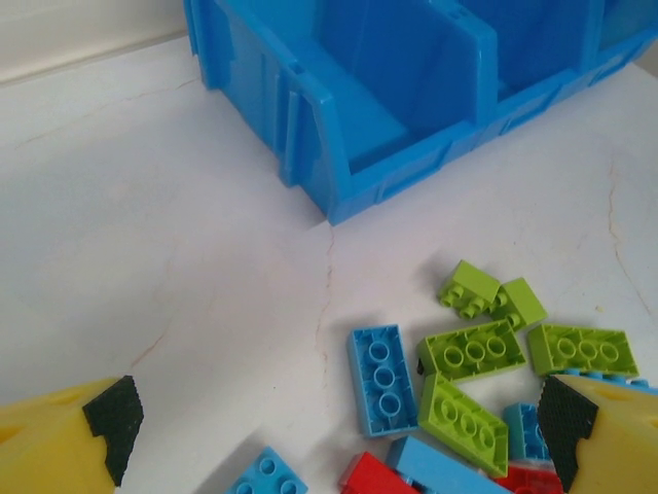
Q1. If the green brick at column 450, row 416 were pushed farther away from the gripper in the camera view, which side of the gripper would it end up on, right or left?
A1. right

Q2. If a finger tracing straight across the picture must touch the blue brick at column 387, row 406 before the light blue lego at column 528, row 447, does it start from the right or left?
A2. left

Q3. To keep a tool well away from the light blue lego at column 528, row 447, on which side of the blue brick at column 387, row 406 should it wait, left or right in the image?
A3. left

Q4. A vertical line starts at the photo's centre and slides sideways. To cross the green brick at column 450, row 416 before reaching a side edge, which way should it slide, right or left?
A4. right

